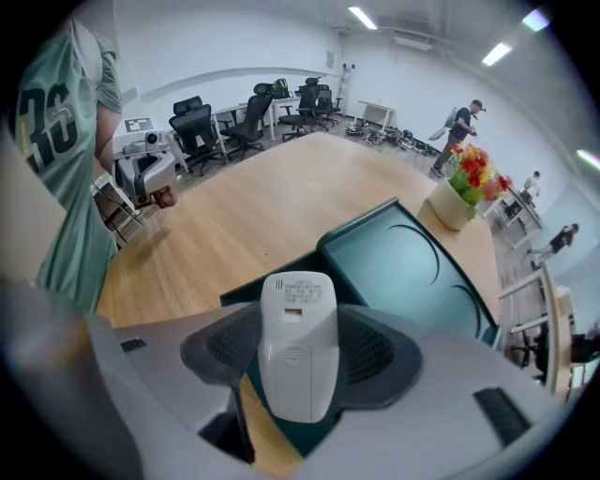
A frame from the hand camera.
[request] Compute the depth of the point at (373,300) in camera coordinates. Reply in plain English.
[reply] Along the camera's viewing axis, the point at (373,300) is 4.6 inches out.
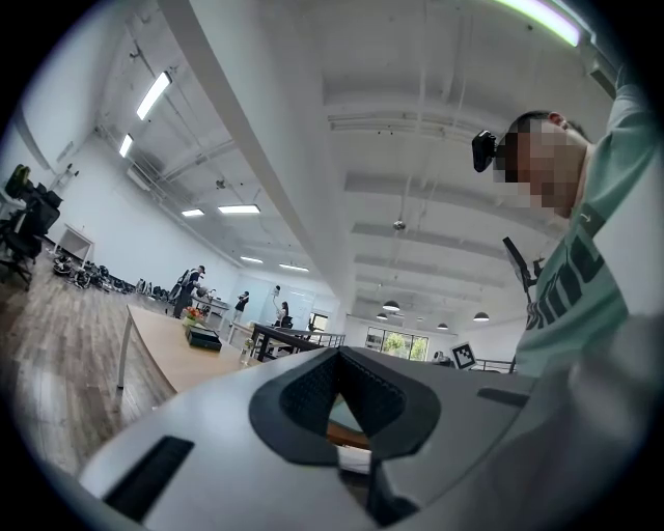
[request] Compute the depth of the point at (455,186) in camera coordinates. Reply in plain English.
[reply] Along the camera's viewing axis, the point at (455,186) is 80.1 inches out.
